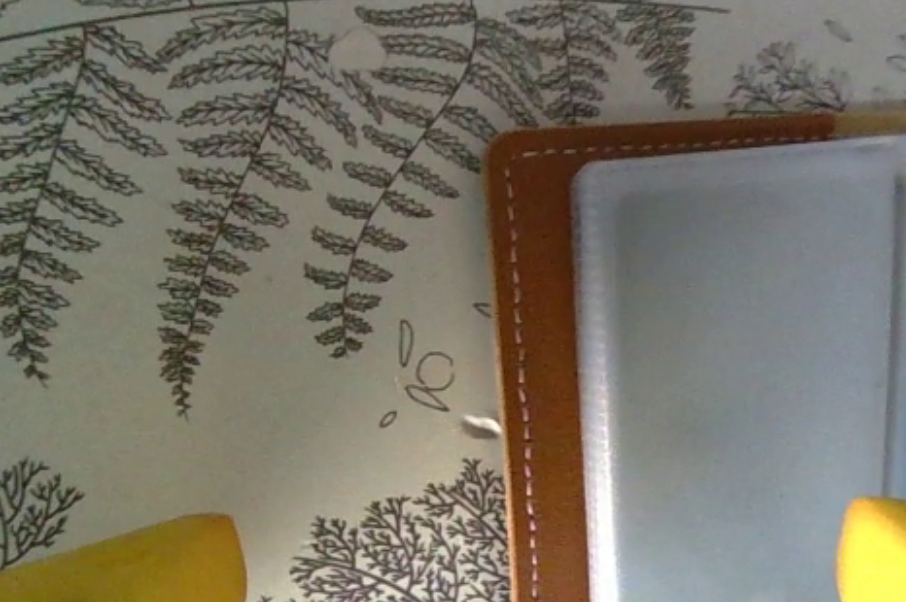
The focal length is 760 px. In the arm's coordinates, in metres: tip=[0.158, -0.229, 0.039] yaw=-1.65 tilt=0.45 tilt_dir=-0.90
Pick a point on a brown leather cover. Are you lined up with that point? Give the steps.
Brown leather cover: at (533, 164)
Where the gripper would land: (494, 479)
Offset right in the picture ≈ 0.006 m
Offset up in the picture ≈ 0.047 m
Picture right, in the arm's axes = (cos(yaw), sin(yaw)) = (cos(-1.65), sin(-1.65)) = (-0.079, -0.997)
Picture up, in the arm's axes = (-sin(yaw), cos(yaw)) = (0.997, -0.079)
Move = offset right × picture right + offset up × picture up = 0.006 × (-0.079, -0.997) + 0.047 × (0.997, -0.079) = (0.046, -0.010) m
Target = tip + move = (0.158, -0.229) + (0.046, -0.010) = (0.204, -0.239) m
Length of the move = √(0.046² + (-0.010)²) = 0.047 m
Lined up (within 0.02 m)? 0.047 ≥ 0.02, so no
